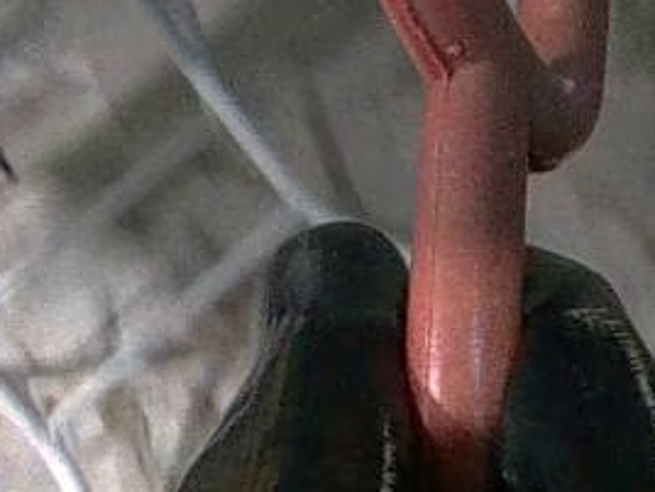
Given point (125, 429) and point (480, 466), the farther one from the lens is point (125, 429).
The estimated depth of point (453, 429) from the camera is 0.07 metres.
The camera depth at point (646, 456) is 0.06 metres.
Along the camera's viewing axis, point (394, 410) is 0.07 metres out.
Along the camera's viewing axis, point (516, 473) is 0.06 metres out.
